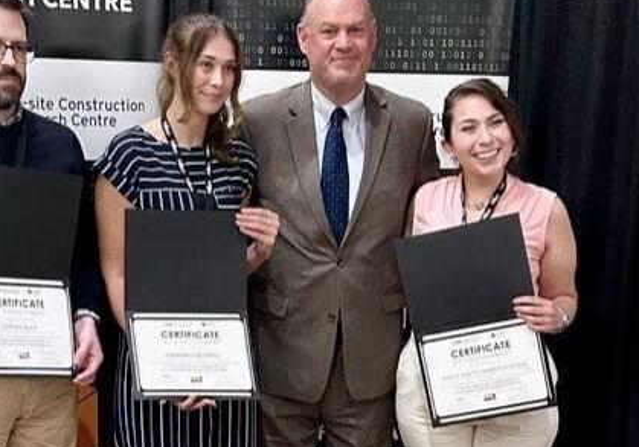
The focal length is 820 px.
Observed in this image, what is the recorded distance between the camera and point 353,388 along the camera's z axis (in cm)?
205

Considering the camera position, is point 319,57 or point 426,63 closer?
point 319,57

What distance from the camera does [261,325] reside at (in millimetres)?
2058

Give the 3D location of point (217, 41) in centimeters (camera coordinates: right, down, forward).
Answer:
(-23, -40, 184)

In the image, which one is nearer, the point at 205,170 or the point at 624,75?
the point at 205,170

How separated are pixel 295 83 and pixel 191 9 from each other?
402 millimetres

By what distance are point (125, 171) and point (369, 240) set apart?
606mm

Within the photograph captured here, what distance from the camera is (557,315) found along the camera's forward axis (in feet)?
6.08

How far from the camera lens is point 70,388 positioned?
200cm

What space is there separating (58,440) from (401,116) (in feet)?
3.83

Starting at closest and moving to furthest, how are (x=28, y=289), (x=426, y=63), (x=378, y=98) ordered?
(x=28, y=289)
(x=378, y=98)
(x=426, y=63)

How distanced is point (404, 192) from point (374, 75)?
57 cm

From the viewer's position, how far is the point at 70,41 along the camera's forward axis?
2301 mm

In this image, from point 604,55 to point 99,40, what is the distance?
5.33 feet

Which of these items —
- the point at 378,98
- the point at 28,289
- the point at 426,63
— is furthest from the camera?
the point at 426,63

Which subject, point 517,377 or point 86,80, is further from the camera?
point 86,80

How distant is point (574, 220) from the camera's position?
279 centimetres

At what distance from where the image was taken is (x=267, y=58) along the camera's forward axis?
2.50m

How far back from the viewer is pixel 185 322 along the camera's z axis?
1.80 m

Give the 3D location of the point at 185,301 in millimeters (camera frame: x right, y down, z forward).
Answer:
(-296, 172, 1811)

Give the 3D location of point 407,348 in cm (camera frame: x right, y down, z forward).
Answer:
(22, 31, 200)

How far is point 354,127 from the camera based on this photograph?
2.08 m

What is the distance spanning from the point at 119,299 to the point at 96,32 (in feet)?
2.74
